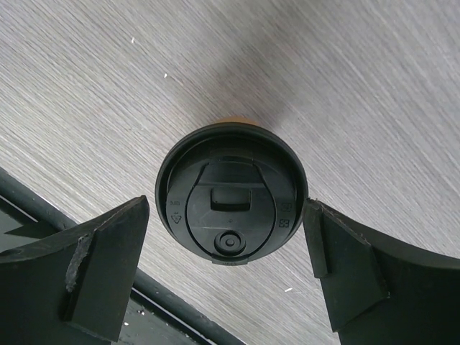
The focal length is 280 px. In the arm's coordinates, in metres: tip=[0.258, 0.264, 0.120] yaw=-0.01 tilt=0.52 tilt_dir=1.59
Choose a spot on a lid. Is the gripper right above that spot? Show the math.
Lid: pixel (232, 190)
Where the gripper would land: (225, 206)
Error right in the image: about 0.004 m
Error up in the image: about 0.010 m
Image right, in the arm's axes = (cos(yaw), sin(yaw)) = (cos(-0.01), sin(-0.01)) = (1.000, -0.010)
Image up, in the arm's axes = (-sin(yaw), cos(yaw)) = (0.010, 1.000)
Move = error right * image right + error up * image up = 0.004 * (1.000, -0.010) + 0.010 * (0.010, 1.000) = (0.004, 0.010) m
Goal = tip + move = (0.258, 0.264) + (0.004, 0.010) = (0.262, 0.274) m
Distance to move = sqrt(0.004^2 + 0.010^2) = 0.011 m
Lined up (within 0.02 m)? 0.011 < 0.02, so yes
